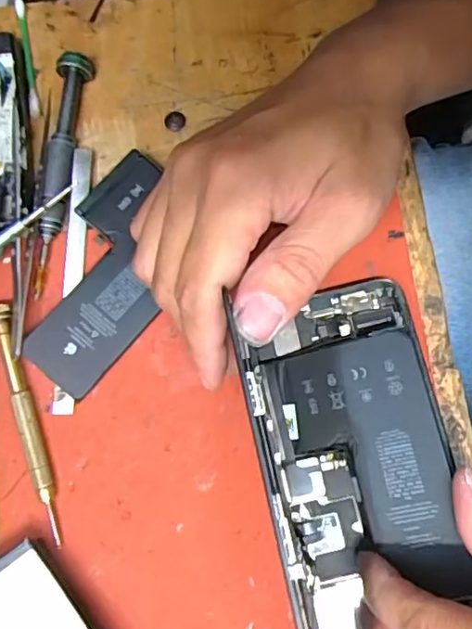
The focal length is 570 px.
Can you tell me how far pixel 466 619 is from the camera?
0.621 ft

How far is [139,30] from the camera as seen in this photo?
11.91 inches

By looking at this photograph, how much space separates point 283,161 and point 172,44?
14.6 cm

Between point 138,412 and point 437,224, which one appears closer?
point 138,412

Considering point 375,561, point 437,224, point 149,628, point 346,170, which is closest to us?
point 346,170

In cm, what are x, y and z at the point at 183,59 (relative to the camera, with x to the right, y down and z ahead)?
(-2.8, -13.5, 29.9)

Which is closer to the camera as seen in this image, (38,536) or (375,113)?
(375,113)

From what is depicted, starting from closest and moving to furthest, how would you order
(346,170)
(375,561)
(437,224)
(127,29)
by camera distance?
1. (346,170)
2. (375,561)
3. (127,29)
4. (437,224)

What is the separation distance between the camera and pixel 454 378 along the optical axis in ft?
0.872

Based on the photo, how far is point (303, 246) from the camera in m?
0.200

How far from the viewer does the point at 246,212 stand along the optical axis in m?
0.199

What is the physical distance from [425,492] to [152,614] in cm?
12.8

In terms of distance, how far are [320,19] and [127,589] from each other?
0.972 ft

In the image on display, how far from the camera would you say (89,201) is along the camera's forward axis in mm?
275

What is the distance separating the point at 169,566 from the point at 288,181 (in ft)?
0.569

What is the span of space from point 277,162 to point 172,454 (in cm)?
14.0

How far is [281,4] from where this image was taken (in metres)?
0.301

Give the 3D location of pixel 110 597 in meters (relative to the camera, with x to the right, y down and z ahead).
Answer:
(-0.054, 0.122, 0.254)

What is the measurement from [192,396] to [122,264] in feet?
0.230

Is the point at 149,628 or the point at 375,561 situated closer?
the point at 375,561

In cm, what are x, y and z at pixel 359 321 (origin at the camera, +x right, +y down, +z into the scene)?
(5.7, 0.3, 26.2)

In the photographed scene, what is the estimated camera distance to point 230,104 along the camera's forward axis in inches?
11.59

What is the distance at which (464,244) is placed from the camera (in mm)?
397
